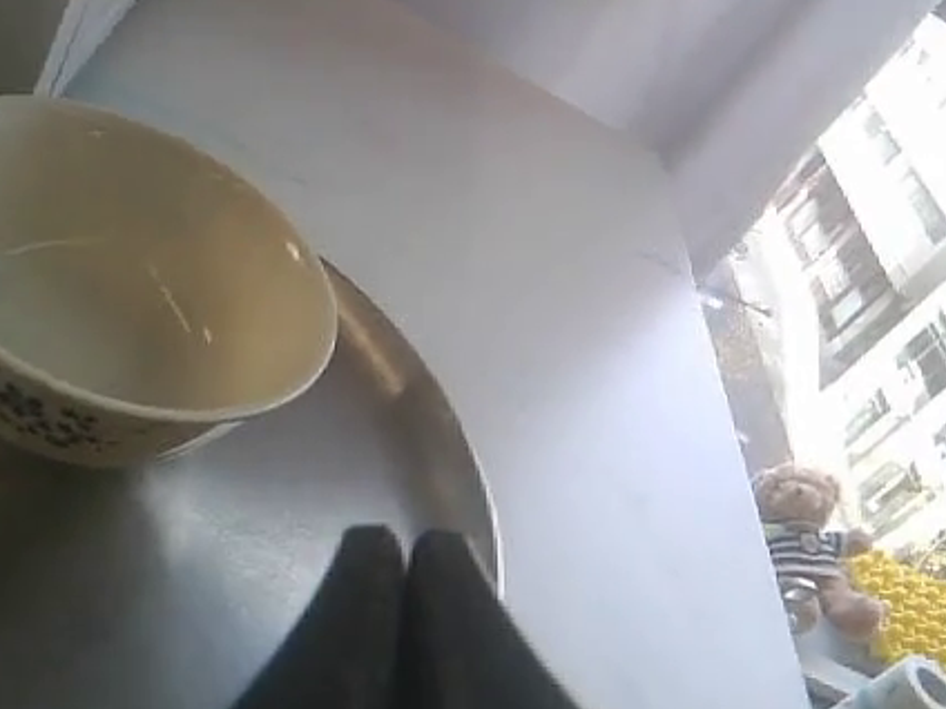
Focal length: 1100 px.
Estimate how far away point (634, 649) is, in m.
0.391
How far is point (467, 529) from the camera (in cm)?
36.6
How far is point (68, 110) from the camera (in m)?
0.359
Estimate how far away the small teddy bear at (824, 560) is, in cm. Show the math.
True span ≈ 27.9 cm
Endpoints: (798, 467), (846, 637)
Span in pixels = √((846 - 798)² + (637 - 467)²) = 177 px
Distance = focal length × true span / span in pixels = 1100 × 27.9 / 177 = 173.4 cm
